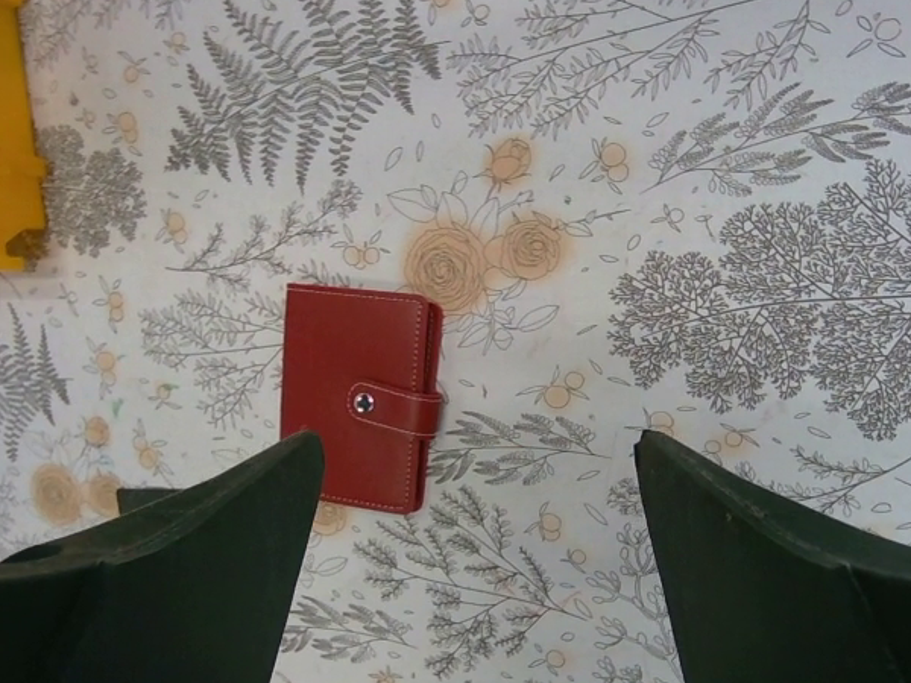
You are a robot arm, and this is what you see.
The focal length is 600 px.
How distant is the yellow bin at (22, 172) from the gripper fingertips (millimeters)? 327
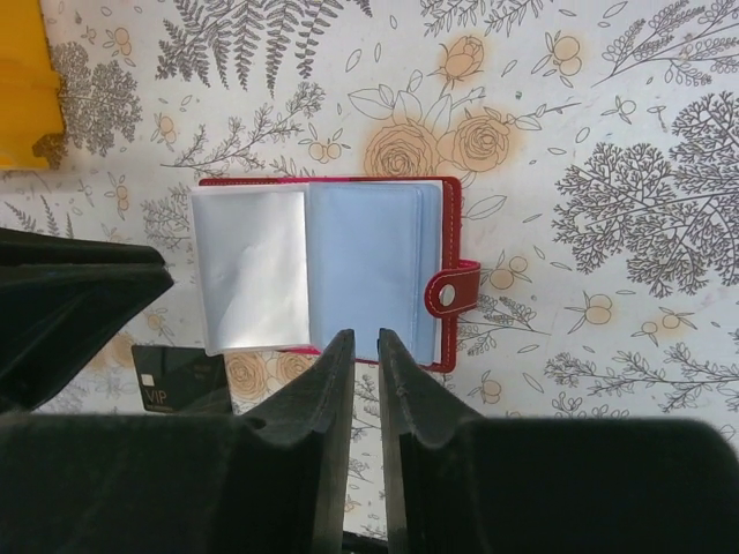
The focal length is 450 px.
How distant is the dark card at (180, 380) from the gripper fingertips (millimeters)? 227
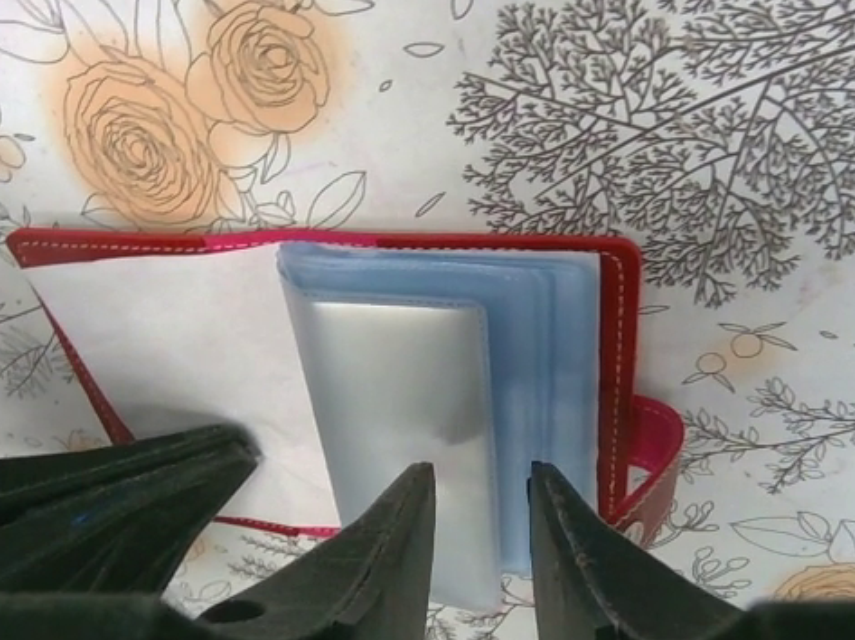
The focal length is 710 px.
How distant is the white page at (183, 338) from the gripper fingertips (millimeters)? 92
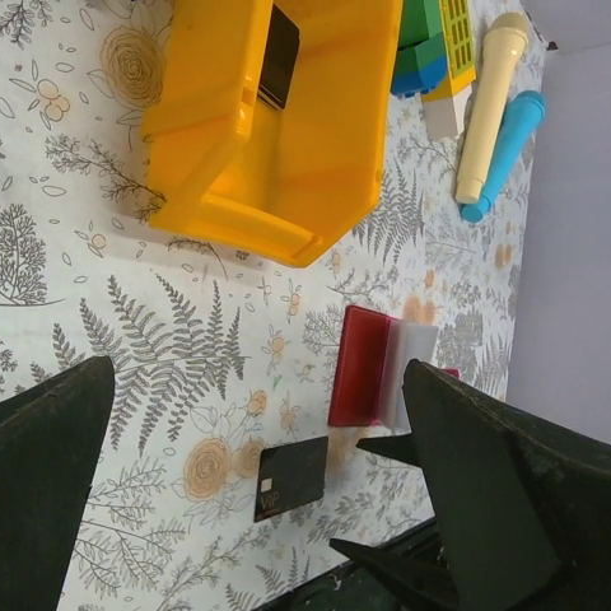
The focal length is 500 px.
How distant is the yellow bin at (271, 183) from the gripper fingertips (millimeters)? 214
